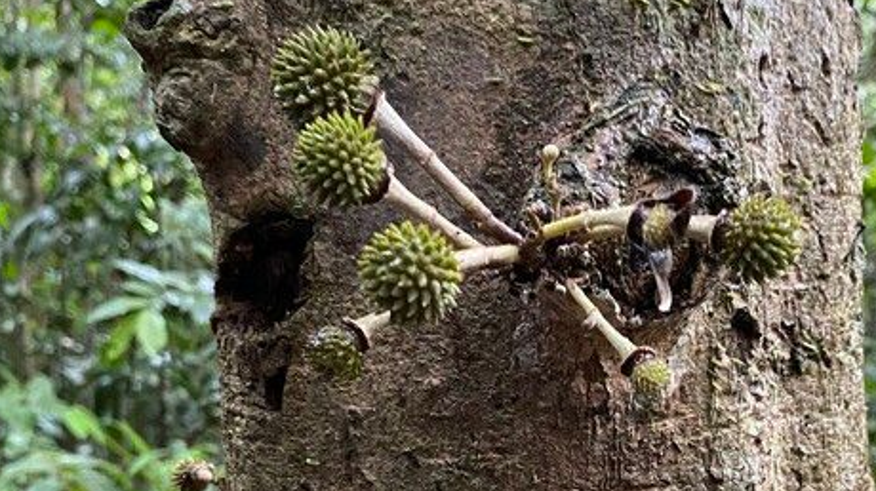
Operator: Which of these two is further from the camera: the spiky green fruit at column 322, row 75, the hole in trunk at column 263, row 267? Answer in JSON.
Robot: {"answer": "hole in trunk"}
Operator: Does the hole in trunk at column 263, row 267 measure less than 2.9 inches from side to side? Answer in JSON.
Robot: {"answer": true}
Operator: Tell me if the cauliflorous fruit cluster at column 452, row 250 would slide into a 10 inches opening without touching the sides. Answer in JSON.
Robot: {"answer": true}
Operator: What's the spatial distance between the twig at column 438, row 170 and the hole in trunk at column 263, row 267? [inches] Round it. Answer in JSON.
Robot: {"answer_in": 5}
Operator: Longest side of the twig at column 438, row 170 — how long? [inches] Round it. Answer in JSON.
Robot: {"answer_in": 3}
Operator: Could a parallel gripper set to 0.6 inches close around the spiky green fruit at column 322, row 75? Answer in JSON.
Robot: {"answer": false}
